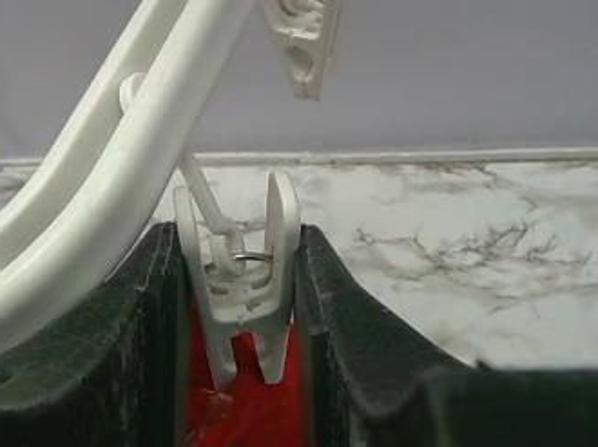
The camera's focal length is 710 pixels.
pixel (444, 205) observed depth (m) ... 0.66
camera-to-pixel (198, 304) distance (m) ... 0.14
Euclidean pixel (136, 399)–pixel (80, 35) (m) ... 0.62
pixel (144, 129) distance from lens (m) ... 0.11
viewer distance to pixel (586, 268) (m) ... 0.60
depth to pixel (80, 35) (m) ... 0.64
